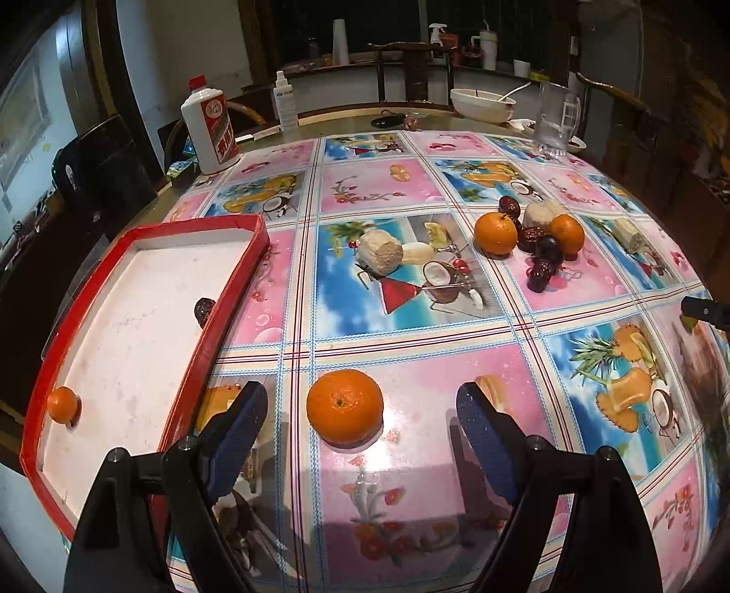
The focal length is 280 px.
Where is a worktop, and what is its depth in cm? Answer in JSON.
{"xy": [411, 479], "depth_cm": 11.7}
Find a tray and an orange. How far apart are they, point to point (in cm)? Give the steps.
Tray: pixel (137, 237), depth ≈ 24.4 cm
Orange: pixel (345, 406), depth ≈ 11.5 cm
Offset across the image ≈ 28.4 cm
Depth offset = 24.4 - 11.5 = 12.9 cm
Distance = √(offset across the image² + depth offset²) = √(28.4² + 12.9²) = 31.2 cm
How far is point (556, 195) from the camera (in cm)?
27.9
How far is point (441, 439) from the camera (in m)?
0.129
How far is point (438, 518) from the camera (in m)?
0.103
